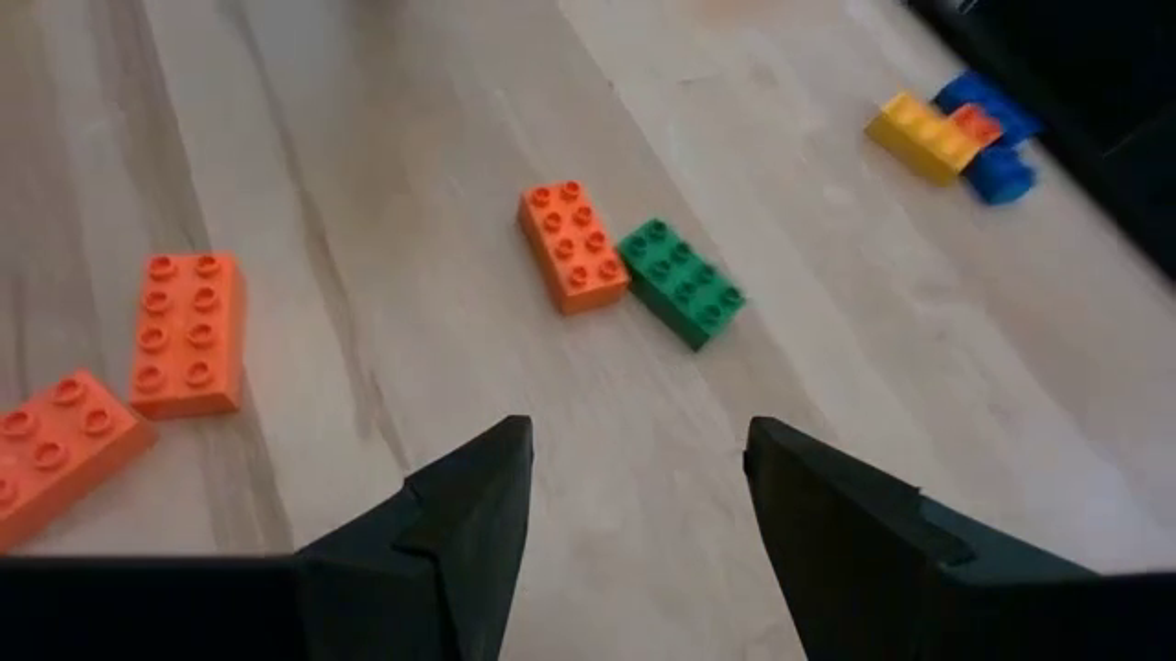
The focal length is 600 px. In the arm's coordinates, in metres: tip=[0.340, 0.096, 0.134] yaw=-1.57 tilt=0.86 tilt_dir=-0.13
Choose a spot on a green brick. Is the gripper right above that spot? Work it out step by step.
Green brick: at (682, 281)
Spot straight below the gripper: (562, 549)
Offset right in the picture ~ 0.052 m
Offset up in the picture ~ 0.119 m
Picture right, in the arm's axes = (cos(yaw), sin(yaw)) = (cos(-1.57), sin(-1.57)) = (0.001, -1.000)
Picture up, in the arm's axes = (-sin(yaw), cos(yaw)) = (1.000, 0.001)
Move = offset right * picture right + offset up * picture up = 0.052 * (0.001, -1.000) + 0.119 * (1.000, 0.001) = (0.119, -0.052) m
New position = tip + move = (0.340, 0.096) + (0.119, -0.052) = (0.459, 0.044) m
Distance to move = sqrt(0.119**2 + (-0.052)**2) = 0.130 m
Lined up (within 0.02 m)? 0.130 >= 0.02, so no
